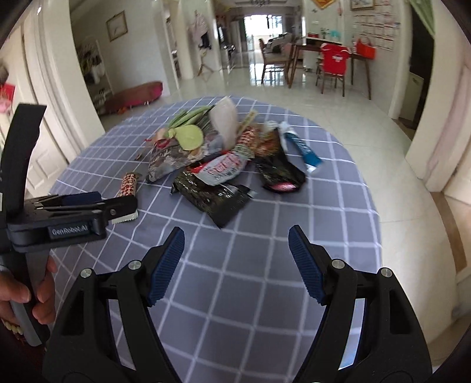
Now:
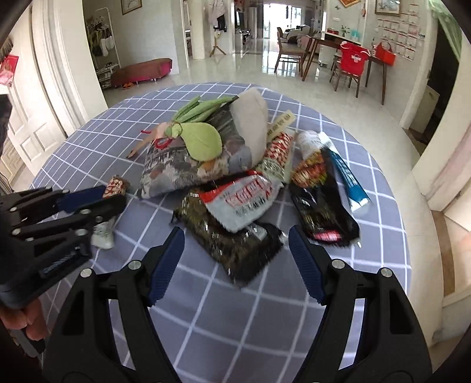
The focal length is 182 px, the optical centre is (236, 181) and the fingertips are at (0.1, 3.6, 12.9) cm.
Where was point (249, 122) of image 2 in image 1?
[221, 119]
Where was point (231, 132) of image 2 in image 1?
[209, 128]
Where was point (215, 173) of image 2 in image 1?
[200, 155]
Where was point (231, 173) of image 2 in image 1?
[210, 153]
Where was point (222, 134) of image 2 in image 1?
[204, 131]
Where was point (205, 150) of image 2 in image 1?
[192, 142]
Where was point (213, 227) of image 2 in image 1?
[200, 187]
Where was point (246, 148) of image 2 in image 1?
[220, 136]
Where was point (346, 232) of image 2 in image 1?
[298, 182]
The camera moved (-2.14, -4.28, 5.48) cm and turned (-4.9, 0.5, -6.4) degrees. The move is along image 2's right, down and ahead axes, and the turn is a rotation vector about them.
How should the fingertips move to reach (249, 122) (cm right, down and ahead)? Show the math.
In image 1: (221, 119)
Lens distortion: small
With the camera's turn undone = (221, 119) rotated by (4.9, -0.5, 6.4) degrees = (227, 100)
Disparity in x = 227 - 249 = -22 px
Pixels from centre = 227 - 236 = -9 px
Depth = (focal length * move right - pixels from centre * move ahead) / disparity = (182 * (-2.14) - (-9) * 5.48) / (-22) = (-389.48 - (-49.32)) / (-22) = -340.16 / (-22) = 15.5 cm
Right of the camera: about 1.1 cm
Down from the camera: about -5.3 cm
From the fingertips = (right, down, depth) - fingertips = (1.1, -5.3, 15.5) - (0.1, 3.6, 12.9) = (1.0, -8.9, 2.6) cm
Is that point where the fingertips would close? no
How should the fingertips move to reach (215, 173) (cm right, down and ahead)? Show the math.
In image 1: (200, 155)
Lens distortion: small
With the camera's turn undone = (200, 155) rotated by (4.9, -0.5, 6.4) degrees = (202, 135)
Disparity in y = 135 - 173 = -38 px
Pixels from centre = 135 - 181 = -46 px
Depth = (focal length * move down - pixels from centre * move ahead) / disparity = (182 * (-4.28) - (-46) * 5.48) / (-38) = (-778.96 - (-252.08)) / (-38) = -526.88 / (-38) = 13.9 cm
Right of the camera = (x - centre x) * depth / focal length = (215 - 236) * 13.9 / 182 = -1.6 cm
Down from the camera = (y - centre y) * depth / focal length = (173 - 181) * 13.9 / 182 = -0.6 cm
From the fingertips = (right, down, depth) - fingertips = (-1.6, -0.6, 13.9) - (0.1, 3.6, 12.9) = (-1.7, -4.2, 1.0) cm
Is that point where the fingertips would close? no
